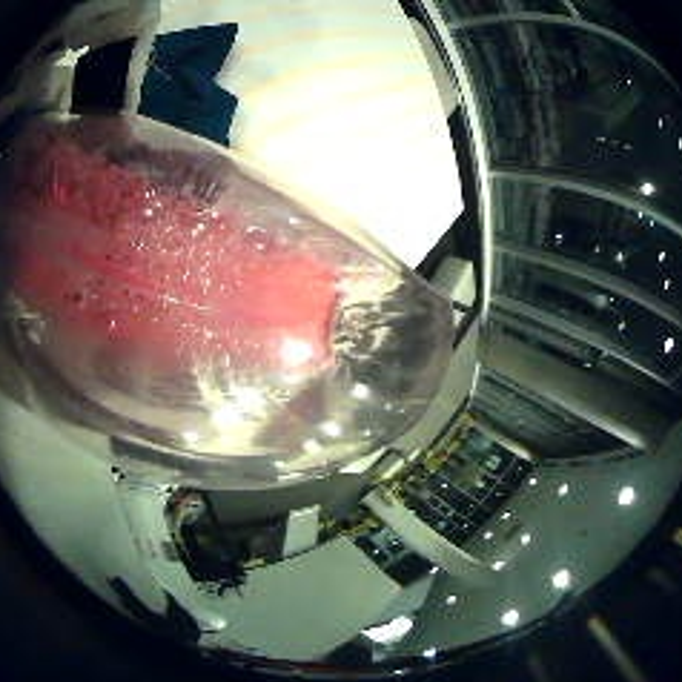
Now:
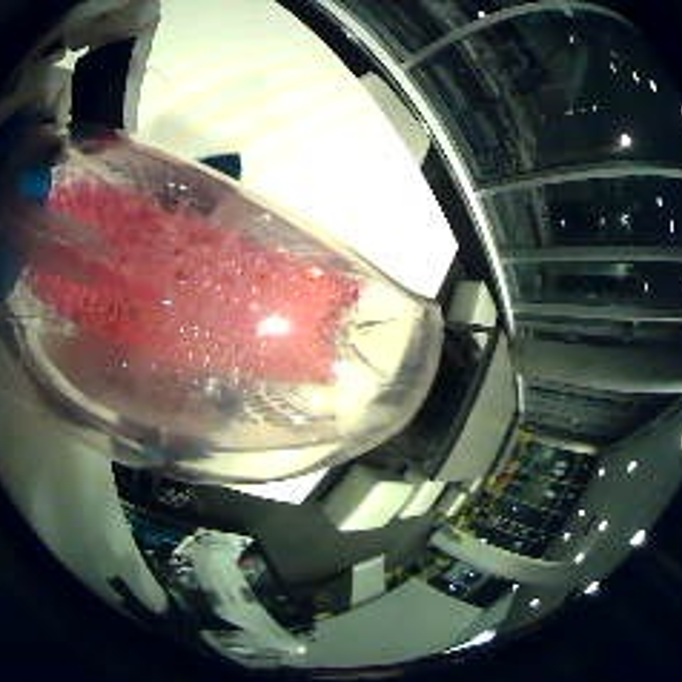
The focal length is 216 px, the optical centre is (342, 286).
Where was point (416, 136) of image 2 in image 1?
[448, 92]
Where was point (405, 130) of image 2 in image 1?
[440, 83]
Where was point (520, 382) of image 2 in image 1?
[477, 369]
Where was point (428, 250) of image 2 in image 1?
[432, 200]
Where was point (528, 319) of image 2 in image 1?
[501, 311]
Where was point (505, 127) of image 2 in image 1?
[535, 123]
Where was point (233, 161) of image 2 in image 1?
[227, 35]
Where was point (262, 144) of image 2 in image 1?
[268, 29]
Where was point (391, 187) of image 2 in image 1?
[408, 117]
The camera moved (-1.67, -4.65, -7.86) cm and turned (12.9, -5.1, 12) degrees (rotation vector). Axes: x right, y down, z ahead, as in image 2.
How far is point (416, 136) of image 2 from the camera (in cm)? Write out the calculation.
In image 1: (448, 92)
Lens distortion: too large to triangulate
Estimated depth ≈ 112.2 cm
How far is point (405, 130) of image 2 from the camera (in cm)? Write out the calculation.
In image 1: (440, 83)
Lens distortion: too large to triangulate
Estimated depth ≈ 106.0 cm
